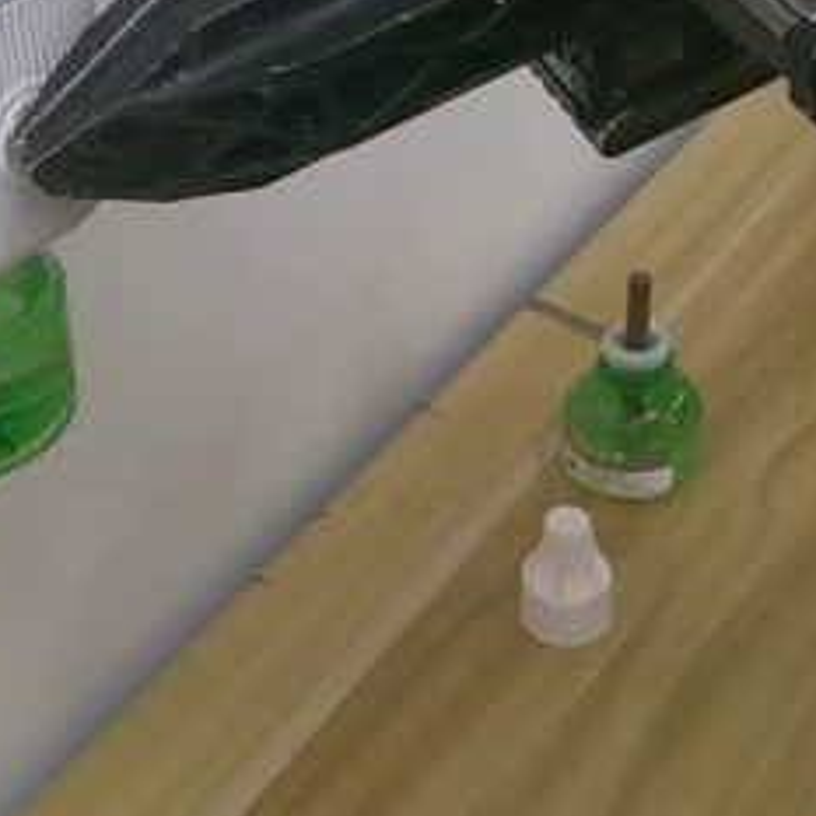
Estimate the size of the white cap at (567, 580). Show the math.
Physical size ≈ 4.1 cm
Endpoints: (567, 509), (567, 646)
Size in the image = 646 - 509 = 137 px
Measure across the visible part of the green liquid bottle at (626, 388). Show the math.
Physical size ≈ 3.8 cm
Endpoints: (572, 388), (695, 388)
Size in the image = 695 - 572 = 123 px
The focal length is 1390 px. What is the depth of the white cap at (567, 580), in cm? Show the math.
Distance = focal length * physical size / size in the image = 1390 * 4.1 / 137 = 41.6 cm
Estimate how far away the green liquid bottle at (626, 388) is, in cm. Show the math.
Distance = focal length * physical size / size in the image = 1390 * 3.8 / 123 = 42.9 cm
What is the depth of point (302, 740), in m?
0.397
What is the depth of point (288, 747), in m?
0.396
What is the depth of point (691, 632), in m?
0.403
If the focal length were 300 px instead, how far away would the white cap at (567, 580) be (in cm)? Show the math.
Distance = focal length * physical size / size in the image = 300 * 4.1 / 137 = 9.0 cm
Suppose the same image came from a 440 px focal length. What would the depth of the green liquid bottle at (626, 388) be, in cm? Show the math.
Distance = focal length * physical size / size in the image = 440 * 3.8 / 123 = 13.6 cm
